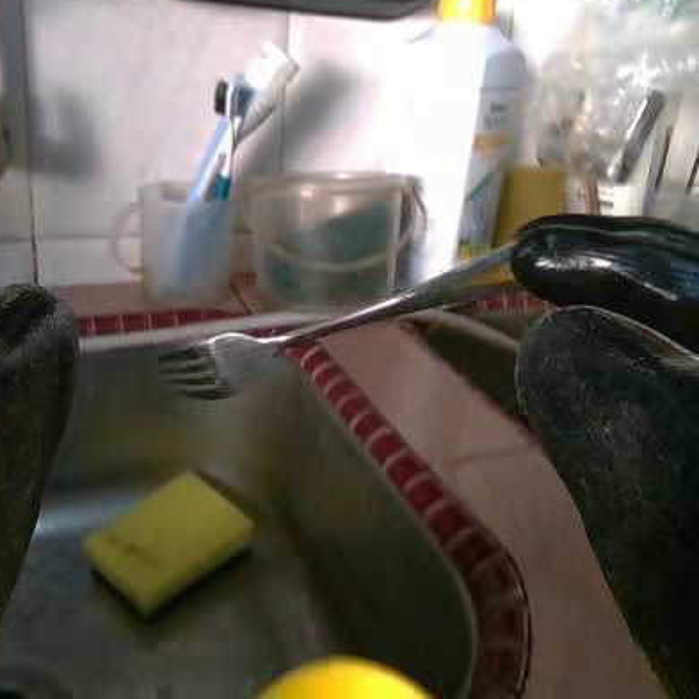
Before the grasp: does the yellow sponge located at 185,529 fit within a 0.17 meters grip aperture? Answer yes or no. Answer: Yes.
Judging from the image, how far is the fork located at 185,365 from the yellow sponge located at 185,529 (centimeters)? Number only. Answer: 11.0
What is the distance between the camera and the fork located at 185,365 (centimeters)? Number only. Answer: 49.6
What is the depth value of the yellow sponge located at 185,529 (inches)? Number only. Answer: 19.1
